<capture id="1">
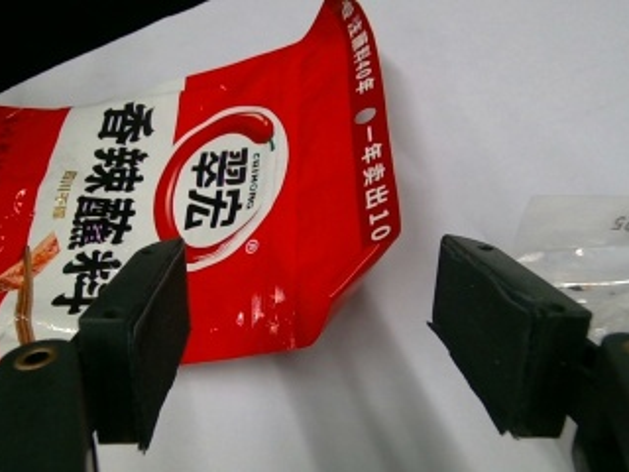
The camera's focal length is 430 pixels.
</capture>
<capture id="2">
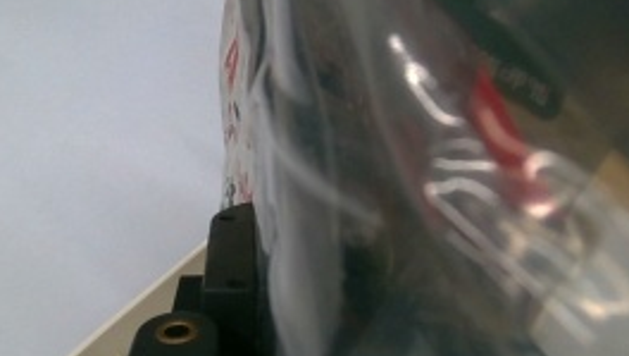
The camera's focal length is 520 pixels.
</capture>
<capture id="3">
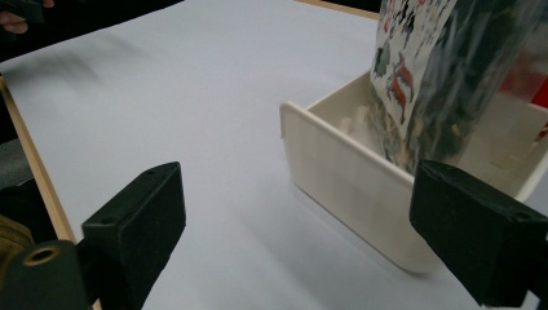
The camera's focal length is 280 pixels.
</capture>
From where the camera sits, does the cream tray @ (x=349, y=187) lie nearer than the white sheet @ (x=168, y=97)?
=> Yes.
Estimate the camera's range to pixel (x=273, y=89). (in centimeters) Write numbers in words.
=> Thirty-five centimetres.
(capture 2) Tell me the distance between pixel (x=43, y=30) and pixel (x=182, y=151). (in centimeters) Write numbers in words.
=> Seventeen centimetres.
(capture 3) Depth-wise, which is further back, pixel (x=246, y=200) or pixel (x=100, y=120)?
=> Pixel (x=100, y=120).
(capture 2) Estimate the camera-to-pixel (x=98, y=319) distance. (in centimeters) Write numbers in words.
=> Twenty-nine centimetres.
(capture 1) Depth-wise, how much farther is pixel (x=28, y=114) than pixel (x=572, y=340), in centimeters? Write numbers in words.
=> Fifteen centimetres.
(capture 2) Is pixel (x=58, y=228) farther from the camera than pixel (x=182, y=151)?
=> No.
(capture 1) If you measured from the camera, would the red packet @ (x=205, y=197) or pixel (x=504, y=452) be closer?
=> Pixel (x=504, y=452).
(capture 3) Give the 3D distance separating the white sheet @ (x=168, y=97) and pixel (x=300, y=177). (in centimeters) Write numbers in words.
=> Twenty-three centimetres.
